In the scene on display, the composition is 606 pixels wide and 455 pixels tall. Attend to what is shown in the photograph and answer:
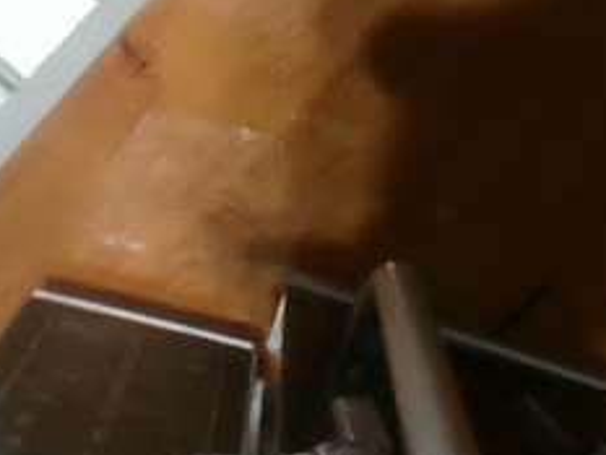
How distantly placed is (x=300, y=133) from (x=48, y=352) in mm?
115

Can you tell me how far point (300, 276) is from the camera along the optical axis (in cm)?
41.1

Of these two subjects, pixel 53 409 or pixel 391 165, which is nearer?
pixel 53 409

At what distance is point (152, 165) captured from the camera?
1.314ft

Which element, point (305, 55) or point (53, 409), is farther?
point (305, 55)

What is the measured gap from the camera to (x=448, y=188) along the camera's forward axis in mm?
402

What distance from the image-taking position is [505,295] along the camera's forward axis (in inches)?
16.26

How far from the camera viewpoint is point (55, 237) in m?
0.408

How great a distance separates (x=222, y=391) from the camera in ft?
1.147

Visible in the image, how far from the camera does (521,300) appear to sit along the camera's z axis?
413 millimetres

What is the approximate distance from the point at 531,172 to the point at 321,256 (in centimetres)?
7.7

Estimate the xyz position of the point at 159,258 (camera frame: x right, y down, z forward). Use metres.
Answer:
(-0.050, 0.011, 0.410)

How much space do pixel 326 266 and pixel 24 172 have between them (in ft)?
0.359

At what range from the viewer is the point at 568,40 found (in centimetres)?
38.9

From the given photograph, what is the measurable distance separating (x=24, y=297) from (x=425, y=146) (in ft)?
0.492

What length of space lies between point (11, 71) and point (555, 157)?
0.186 m

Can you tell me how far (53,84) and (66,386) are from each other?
117mm

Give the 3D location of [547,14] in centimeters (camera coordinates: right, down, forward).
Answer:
(8.0, -7.0, 38.6)

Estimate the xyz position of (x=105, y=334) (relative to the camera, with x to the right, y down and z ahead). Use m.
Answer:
(-0.061, 0.033, 0.363)

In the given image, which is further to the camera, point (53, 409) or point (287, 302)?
point (287, 302)

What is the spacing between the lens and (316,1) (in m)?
0.385
